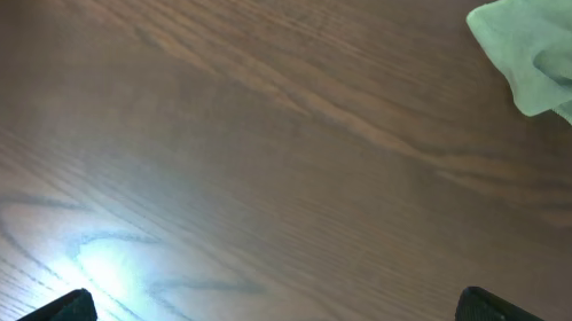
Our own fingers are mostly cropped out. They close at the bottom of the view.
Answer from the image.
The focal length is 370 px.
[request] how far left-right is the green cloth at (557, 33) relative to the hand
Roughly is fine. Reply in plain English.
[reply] Lining my fingers up with the green cloth at (557, 33) takes a sideways move of 0.28 meters right.
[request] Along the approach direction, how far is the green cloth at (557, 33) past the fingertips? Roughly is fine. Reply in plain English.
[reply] The forward distance from the fingertips along the approach axis to the green cloth at (557, 33) is 0.32 meters.
